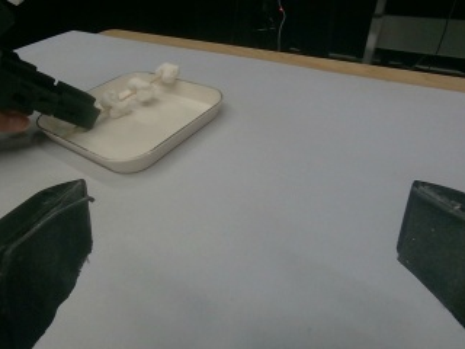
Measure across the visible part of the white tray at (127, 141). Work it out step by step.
Physical span ≈ 14.4 cm
Edge pixels: (70, 148), (219, 108)
Apparent span = √((219 − 70)² + (148 − 108)²) = 154 px
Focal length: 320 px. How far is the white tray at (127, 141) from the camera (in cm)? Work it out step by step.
Distance from the camera = focal length × physical span ÷ apparent span = 320 × 14.4 ÷ 154 = 29.9 cm
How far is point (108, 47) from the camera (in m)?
0.55
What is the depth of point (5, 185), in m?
0.26
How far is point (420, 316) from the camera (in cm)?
15.9
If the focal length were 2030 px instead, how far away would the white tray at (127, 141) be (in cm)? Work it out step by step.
Distance from the camera = focal length × physical span ÷ apparent span = 2030 × 14.4 ÷ 154 = 189.8 cm
